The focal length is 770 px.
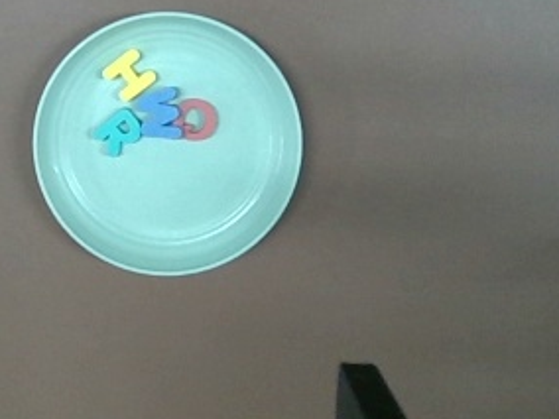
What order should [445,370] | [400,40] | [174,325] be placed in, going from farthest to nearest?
[445,370]
[174,325]
[400,40]

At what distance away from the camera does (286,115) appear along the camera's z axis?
57.2 centimetres

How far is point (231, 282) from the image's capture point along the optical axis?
0.623 meters

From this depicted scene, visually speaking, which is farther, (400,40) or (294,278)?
(294,278)

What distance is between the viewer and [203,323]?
0.629 metres

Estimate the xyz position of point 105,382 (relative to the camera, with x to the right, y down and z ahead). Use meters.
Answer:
(-0.144, 0.141, 0.632)

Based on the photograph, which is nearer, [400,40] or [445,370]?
[400,40]

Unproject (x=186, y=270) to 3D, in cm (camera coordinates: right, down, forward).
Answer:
(-7.3, 4.6, 59.1)

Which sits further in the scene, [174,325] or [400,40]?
[174,325]

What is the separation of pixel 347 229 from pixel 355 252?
2.1 centimetres

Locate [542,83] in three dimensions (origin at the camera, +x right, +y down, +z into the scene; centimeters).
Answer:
(19.9, -9.9, 61.3)

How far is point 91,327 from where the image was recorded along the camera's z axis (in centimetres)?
61.7

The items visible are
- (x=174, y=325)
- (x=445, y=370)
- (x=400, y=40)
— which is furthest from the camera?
(x=445, y=370)

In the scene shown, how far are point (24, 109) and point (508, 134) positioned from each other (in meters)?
0.375

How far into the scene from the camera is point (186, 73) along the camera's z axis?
1.862ft

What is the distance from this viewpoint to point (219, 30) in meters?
0.546

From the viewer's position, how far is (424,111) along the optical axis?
0.606 meters

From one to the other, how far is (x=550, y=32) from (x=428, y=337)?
258 millimetres

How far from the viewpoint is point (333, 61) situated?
0.585m

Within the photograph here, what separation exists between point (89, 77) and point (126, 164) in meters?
0.073

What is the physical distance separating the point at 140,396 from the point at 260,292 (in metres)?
0.132

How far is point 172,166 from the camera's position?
585mm

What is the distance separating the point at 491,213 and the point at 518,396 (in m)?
0.159
